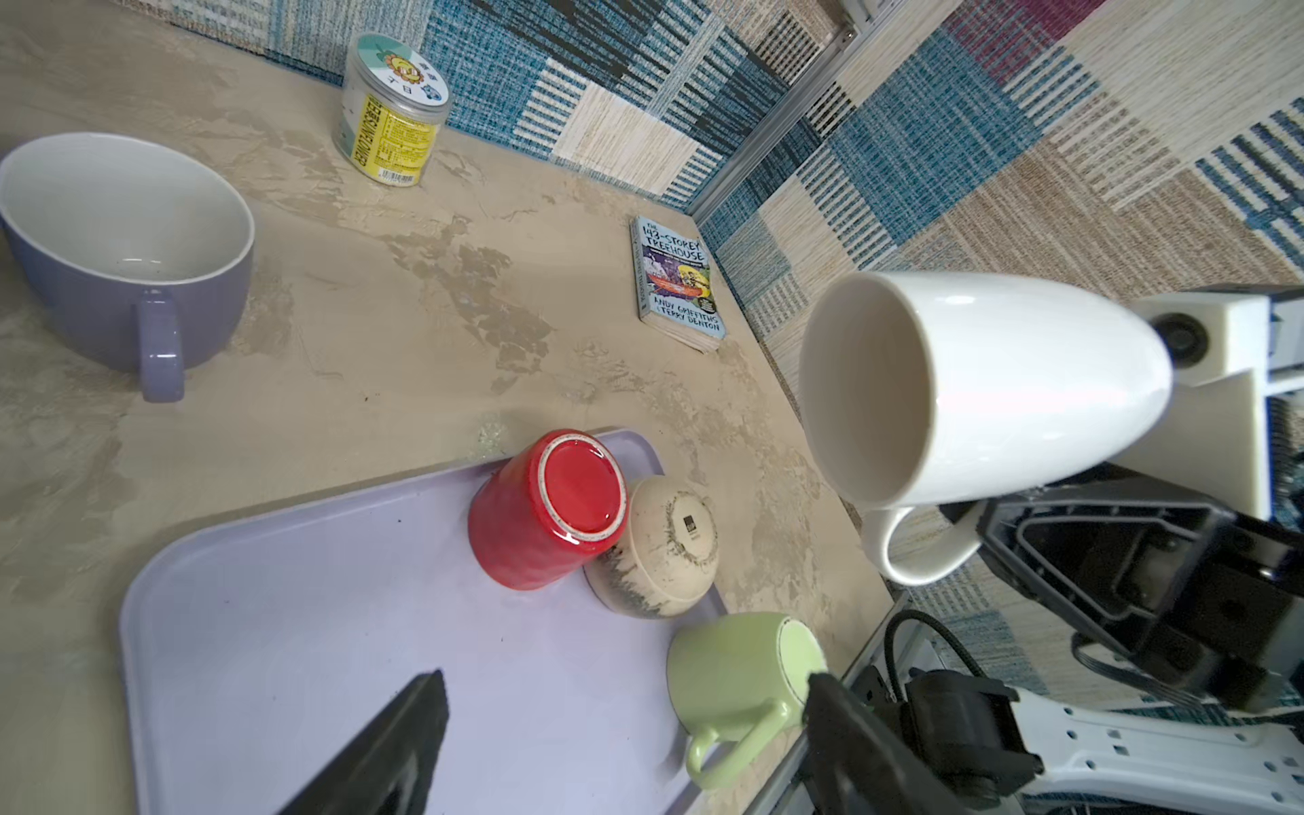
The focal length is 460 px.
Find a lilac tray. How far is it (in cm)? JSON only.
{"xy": [287, 615], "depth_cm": 24.7}
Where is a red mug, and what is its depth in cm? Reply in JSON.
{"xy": [550, 507], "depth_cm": 28.0}
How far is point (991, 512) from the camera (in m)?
0.18
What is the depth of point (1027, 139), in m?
0.59
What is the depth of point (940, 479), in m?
0.14
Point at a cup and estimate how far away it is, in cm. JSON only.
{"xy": [975, 386], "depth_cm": 13.5}
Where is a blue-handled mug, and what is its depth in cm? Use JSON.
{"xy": [129, 227], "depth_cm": 27.1}
